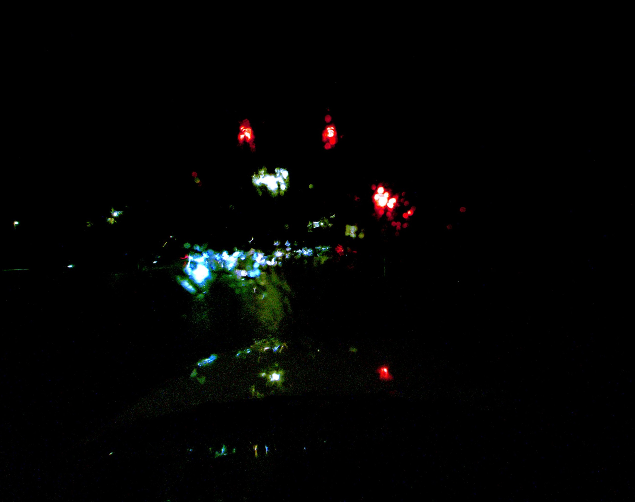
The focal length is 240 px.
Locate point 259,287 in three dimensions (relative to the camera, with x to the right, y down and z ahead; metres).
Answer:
(-2.61, 1.55, 9.91)

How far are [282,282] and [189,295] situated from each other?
414 cm

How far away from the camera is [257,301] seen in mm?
7155

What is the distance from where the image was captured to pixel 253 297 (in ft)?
25.5

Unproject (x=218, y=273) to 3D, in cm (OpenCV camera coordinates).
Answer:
(-823, 188, 1892)

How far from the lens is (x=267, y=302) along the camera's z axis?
7.20 m

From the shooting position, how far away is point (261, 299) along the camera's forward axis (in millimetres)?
7567

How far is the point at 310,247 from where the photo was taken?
7083 centimetres

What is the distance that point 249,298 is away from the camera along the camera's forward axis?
7.58 meters

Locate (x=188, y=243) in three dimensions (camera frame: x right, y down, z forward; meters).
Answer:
(-17.93, -0.82, 31.85)

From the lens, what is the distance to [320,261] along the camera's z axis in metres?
70.7

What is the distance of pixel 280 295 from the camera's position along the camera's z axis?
7.88m

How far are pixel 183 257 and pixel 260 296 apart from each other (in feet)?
110

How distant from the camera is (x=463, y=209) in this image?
203 inches
